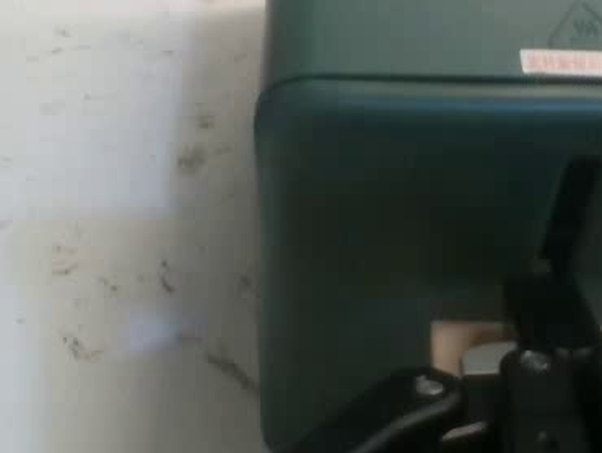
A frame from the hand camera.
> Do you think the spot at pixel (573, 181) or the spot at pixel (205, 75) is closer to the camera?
the spot at pixel (573, 181)
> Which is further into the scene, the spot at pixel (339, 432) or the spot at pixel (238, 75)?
the spot at pixel (238, 75)
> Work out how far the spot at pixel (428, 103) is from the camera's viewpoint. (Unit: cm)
about 17.6 cm
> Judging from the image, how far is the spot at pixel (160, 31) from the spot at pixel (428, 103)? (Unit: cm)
about 26.4 cm
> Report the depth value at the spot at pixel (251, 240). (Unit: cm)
about 35.1 cm
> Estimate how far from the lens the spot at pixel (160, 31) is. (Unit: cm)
about 41.9 cm
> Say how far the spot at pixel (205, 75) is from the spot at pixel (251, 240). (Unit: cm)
about 8.8 cm
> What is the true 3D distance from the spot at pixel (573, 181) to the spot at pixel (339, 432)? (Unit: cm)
about 8.5 cm
